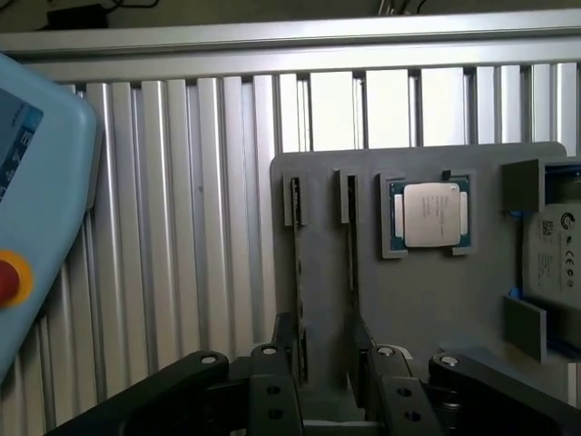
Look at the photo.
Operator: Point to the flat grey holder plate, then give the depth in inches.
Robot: (437, 301), 10 in
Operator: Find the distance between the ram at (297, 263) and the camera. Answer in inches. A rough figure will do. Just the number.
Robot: 9
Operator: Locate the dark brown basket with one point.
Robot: not in this picture
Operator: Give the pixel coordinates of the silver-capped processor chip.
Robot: (435, 213)
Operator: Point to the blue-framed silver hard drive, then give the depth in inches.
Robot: (554, 251), 8 in
